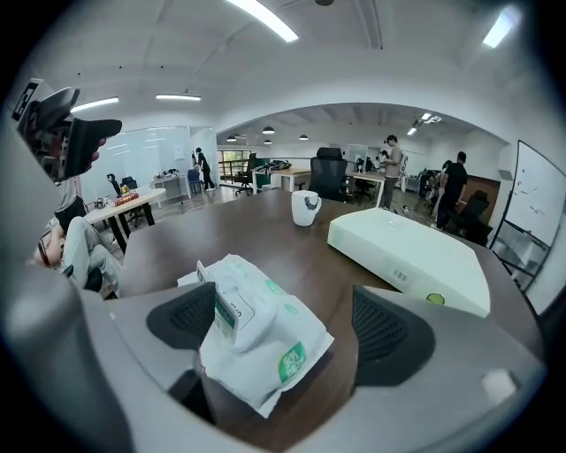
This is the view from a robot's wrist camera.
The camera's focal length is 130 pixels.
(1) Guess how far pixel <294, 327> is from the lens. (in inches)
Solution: 4.4 in.
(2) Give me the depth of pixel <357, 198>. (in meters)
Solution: 3.384 m.
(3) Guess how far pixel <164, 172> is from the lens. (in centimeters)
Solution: 299.8 cm.
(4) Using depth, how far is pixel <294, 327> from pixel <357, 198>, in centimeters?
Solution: 392.9 cm.
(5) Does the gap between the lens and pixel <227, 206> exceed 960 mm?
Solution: No.
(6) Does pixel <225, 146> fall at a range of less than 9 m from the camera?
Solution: Yes.
